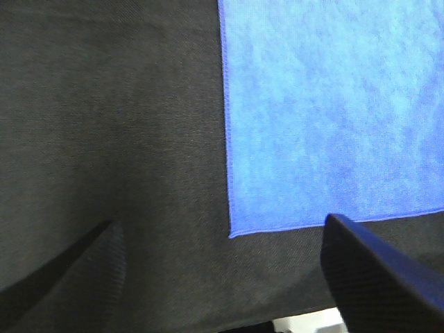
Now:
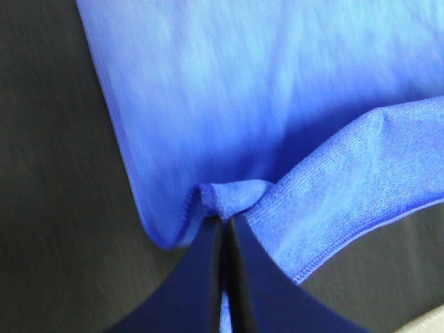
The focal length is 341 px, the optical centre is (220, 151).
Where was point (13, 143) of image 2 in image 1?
[164, 55]
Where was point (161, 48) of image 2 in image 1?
[248, 25]
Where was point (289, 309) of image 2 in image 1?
on the gripper
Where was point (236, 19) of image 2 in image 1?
[294, 19]
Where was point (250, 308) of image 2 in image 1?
on the gripper
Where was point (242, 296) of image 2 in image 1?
on the gripper
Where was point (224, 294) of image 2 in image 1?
on the gripper
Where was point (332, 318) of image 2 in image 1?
on the gripper
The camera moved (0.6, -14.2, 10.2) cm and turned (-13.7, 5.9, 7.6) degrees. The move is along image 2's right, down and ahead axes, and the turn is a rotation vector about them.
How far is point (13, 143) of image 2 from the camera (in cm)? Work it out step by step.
In image 1: (164, 55)
Lens distortion: small
Corrected for the turn = (164, 55) rotated by (13.7, -5.9, -7.6) degrees = (99, -33)
Disparity in y = -33 - 143 = -176 px
Pixels from centre = -33 - 151 = -184 px
Depth = (focal length · move down - pixels from centre · move ahead) / disparity = (341 · (-14.2) - (-184) · 10.2) / (-176) = (-4842.2 - (-1876.8)) / (-176) = -2965.4 / (-176) = 16.8 cm
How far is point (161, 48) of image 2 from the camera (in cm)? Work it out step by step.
In image 1: (248, 25)
Lens distortion: small
Corrected for the turn = (248, 25) rotated by (13.7, -5.9, -7.6) degrees = (189, -79)
Disparity in y = -79 - 48 = -127 px
Pixels from centre = -79 - 151 = -230 px
Depth = (focal length · move down - pixels from centre · move ahead) / disparity = (341 · (-14.2) - (-230) · 10.2) / (-127) = (-4842.2 - (-2346)) / (-127) = -2496.2 / (-127) = 19.7 cm
